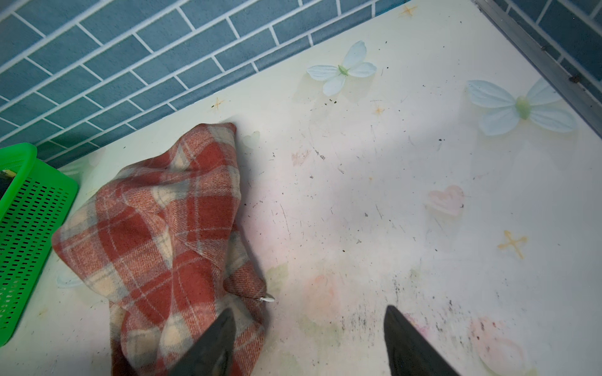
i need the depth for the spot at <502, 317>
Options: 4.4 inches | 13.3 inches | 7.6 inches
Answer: 7.6 inches
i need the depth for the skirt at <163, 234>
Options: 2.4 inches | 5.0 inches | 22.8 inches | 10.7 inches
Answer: 10.7 inches
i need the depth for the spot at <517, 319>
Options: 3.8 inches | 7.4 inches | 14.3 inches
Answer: 7.4 inches
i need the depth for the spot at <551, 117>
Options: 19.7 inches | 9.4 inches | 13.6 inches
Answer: 9.4 inches
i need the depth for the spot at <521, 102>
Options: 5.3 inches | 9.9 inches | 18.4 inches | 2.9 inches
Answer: 9.9 inches
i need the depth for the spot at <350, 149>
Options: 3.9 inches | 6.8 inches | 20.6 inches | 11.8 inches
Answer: 11.8 inches
